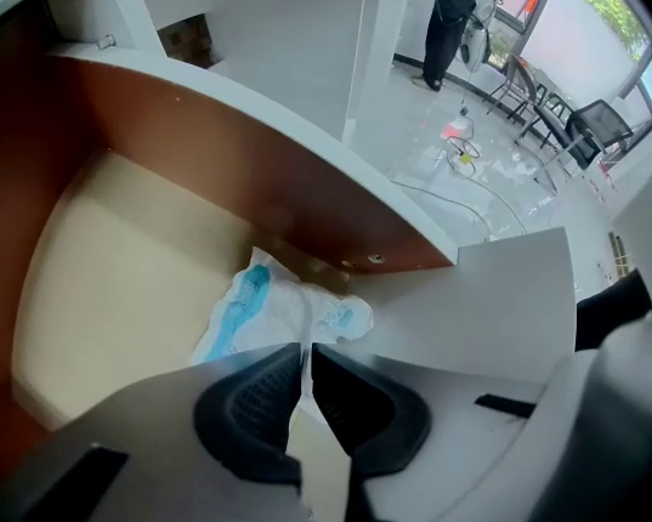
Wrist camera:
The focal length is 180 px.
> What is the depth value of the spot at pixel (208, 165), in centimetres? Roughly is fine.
About 9 cm.
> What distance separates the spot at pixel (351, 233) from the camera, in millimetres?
About 111 mm.
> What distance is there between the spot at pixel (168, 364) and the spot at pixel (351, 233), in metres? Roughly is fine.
About 0.18 m.
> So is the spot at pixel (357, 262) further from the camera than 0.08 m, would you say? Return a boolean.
True
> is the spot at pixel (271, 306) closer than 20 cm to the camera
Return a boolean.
True
